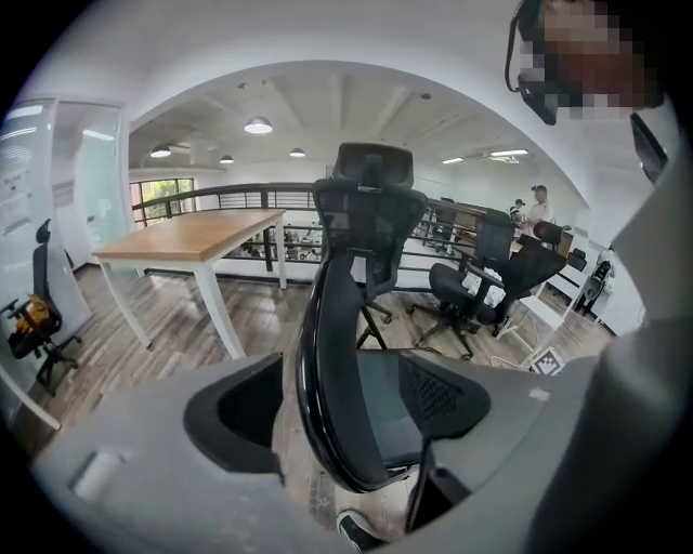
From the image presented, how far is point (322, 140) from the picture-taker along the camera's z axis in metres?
4.672

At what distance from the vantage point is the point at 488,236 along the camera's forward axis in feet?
4.458

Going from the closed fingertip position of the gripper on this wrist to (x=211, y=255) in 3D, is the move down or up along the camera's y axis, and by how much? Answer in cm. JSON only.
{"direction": "up", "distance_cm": 11.3}

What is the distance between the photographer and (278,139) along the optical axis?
4405 mm

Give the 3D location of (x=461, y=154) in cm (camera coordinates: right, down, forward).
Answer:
(396.0, -412.0, 414.2)

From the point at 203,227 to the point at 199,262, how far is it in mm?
396

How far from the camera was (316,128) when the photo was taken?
4.340m

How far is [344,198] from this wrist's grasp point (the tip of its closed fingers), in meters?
0.681

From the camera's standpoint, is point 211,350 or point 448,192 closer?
point 211,350

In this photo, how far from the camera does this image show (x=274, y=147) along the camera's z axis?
460.6cm

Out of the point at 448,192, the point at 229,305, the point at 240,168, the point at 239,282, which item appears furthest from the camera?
the point at 448,192

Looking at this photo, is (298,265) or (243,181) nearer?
(298,265)

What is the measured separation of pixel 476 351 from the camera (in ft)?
3.376

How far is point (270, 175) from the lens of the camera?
5.179m

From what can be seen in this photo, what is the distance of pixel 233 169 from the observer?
482.7 centimetres

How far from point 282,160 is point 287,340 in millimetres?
6329

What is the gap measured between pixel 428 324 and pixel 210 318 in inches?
71.47

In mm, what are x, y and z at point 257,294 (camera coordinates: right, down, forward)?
(-848, 201, 1428)

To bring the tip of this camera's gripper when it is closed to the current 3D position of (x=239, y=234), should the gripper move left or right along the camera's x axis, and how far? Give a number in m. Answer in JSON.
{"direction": "left", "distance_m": 0.463}

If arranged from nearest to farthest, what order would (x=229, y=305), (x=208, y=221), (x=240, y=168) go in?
(x=208, y=221)
(x=229, y=305)
(x=240, y=168)

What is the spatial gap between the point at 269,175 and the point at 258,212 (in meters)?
5.628

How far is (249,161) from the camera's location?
480.7 cm

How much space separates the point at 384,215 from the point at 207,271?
0.737 m

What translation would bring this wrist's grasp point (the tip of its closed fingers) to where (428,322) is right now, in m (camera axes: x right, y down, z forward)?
(0.712, 0.382, 1.205)

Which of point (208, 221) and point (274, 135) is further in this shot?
point (274, 135)

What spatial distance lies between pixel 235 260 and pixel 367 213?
174.3cm

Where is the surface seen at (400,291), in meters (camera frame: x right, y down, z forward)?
(0.595, 0.199, 1.752)
